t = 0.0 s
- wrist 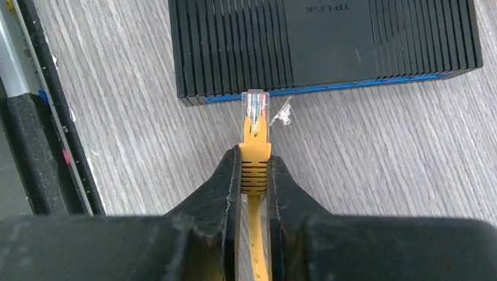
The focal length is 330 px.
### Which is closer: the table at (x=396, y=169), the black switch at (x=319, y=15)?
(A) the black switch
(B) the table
(A)

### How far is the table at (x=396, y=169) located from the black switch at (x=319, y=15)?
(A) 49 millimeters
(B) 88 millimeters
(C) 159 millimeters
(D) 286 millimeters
(B)

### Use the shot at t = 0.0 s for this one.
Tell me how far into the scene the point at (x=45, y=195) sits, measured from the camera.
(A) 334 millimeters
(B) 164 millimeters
(B)

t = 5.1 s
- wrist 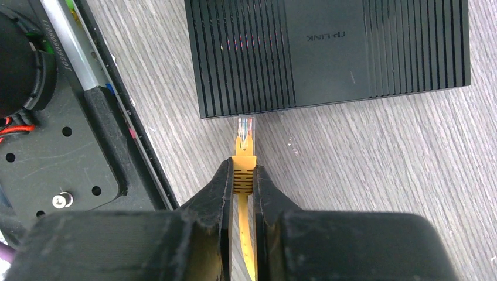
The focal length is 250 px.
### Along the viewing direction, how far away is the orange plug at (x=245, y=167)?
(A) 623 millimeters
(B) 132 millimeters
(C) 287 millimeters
(B)

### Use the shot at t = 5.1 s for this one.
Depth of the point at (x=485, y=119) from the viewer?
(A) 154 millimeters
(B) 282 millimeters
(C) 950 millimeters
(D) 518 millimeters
(A)

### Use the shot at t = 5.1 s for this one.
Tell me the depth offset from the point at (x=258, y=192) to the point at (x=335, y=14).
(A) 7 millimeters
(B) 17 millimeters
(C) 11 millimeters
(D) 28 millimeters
(D)

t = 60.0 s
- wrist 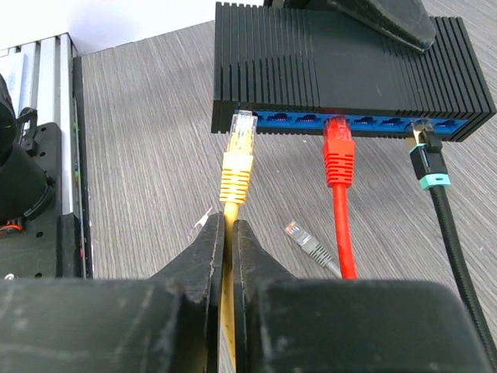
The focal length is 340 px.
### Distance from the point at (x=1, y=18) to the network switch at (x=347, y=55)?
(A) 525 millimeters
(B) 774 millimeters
(A)

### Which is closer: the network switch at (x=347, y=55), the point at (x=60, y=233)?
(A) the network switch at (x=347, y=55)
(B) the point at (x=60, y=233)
(A)

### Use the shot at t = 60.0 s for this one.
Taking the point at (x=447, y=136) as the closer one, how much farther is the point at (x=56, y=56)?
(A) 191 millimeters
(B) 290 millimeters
(B)

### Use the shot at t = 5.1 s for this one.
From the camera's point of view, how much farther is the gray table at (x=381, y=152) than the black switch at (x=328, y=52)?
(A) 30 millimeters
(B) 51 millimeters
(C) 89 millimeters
(A)

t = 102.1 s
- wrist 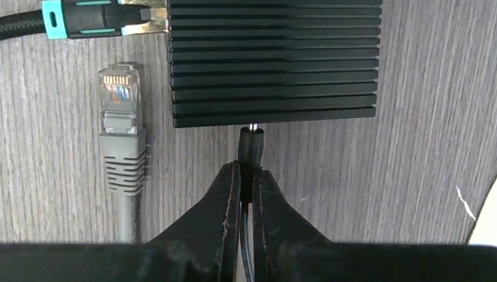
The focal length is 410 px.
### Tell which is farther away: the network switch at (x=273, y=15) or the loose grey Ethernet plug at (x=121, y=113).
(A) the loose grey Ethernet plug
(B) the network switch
(A)

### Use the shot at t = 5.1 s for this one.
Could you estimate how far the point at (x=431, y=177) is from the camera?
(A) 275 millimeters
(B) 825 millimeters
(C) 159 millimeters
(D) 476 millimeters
(C)

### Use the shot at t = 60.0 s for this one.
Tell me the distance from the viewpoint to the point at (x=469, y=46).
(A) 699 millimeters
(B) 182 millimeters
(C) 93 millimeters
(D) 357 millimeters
(B)

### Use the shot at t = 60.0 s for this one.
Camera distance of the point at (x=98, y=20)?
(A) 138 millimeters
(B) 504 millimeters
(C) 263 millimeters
(B)

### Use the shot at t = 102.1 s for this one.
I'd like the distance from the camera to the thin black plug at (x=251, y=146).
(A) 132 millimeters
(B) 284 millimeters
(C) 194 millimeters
(A)

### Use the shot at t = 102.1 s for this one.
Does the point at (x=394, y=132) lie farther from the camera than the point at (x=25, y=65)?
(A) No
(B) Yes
(B)

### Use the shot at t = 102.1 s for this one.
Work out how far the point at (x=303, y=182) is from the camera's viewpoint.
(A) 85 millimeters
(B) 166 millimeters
(B)

